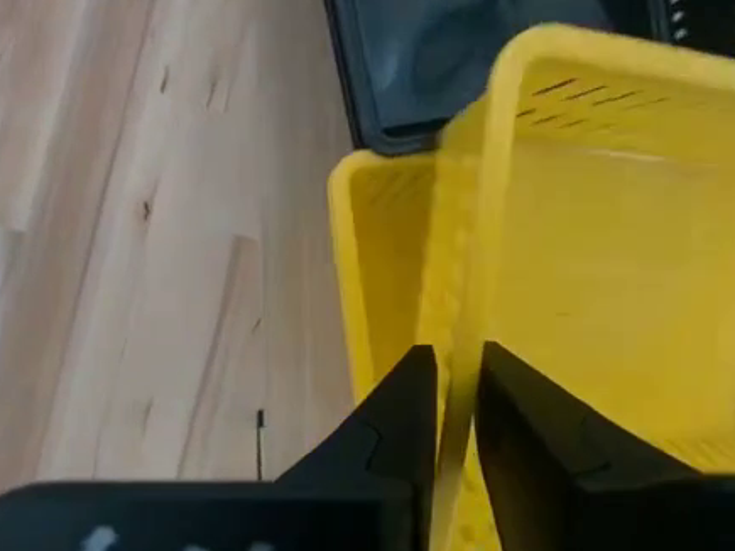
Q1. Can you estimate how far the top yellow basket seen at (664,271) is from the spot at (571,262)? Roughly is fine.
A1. About 36 millimetres.

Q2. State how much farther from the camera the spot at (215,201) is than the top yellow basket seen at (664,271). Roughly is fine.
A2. About 169 millimetres.

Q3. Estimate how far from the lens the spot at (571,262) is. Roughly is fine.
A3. About 163 millimetres.

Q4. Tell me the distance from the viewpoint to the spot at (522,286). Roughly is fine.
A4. About 159 millimetres.

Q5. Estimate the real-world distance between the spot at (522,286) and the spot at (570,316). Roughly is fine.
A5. About 21 millimetres.

